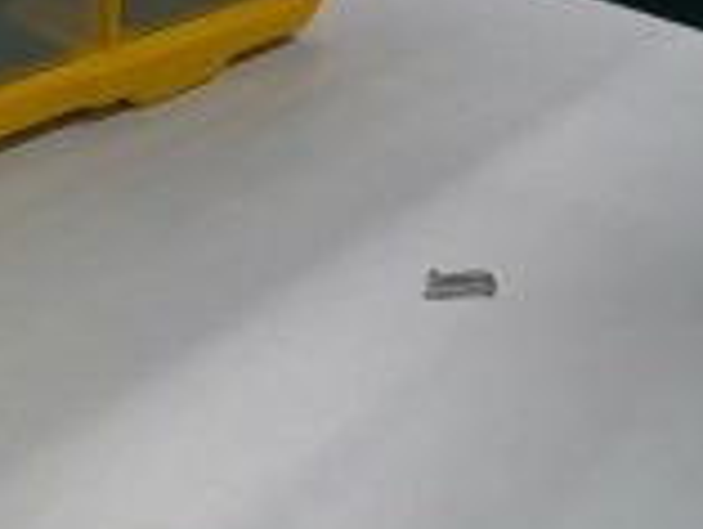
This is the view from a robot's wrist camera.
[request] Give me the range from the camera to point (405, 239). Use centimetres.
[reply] 34.5 cm
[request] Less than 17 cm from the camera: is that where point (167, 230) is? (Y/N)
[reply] N
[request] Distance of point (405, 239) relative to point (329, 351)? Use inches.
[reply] 2.8 in
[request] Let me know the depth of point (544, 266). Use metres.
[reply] 0.346 m
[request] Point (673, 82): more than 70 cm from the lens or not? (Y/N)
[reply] N
